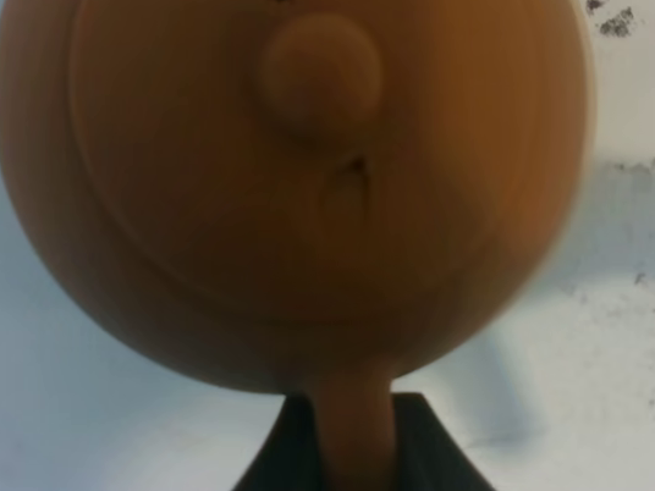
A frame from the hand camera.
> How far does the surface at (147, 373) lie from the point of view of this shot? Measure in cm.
17.3
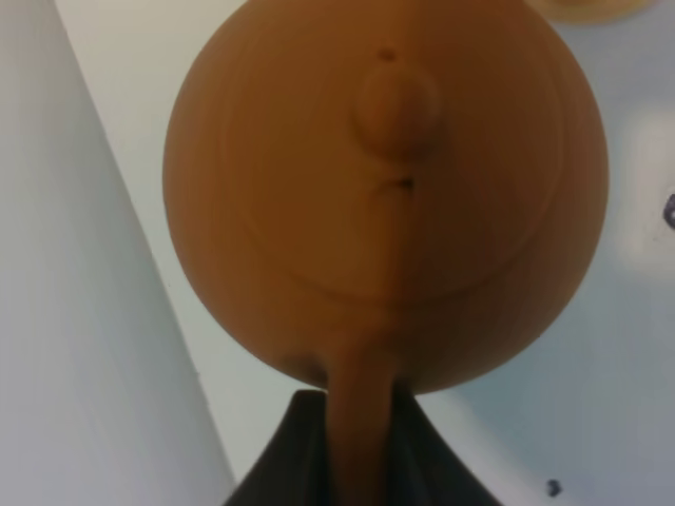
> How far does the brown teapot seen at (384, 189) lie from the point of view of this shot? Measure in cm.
9.8
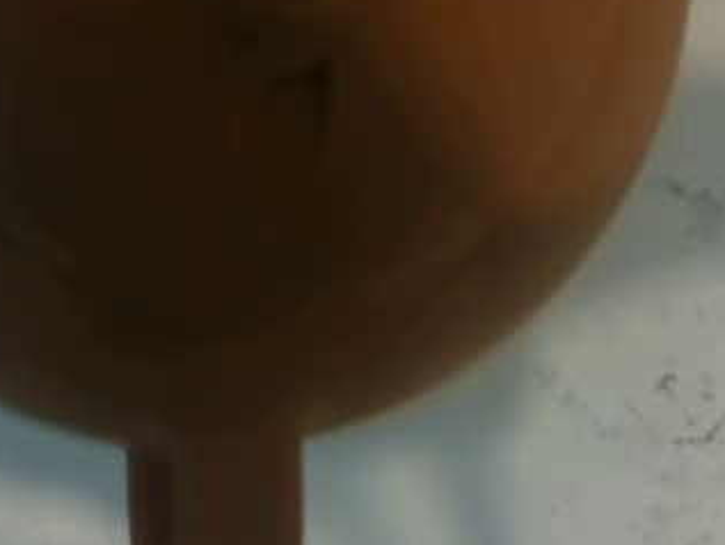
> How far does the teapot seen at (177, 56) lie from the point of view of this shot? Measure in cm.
10.6
